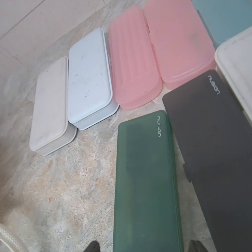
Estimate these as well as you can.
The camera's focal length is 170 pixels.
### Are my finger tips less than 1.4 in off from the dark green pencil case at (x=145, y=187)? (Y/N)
N

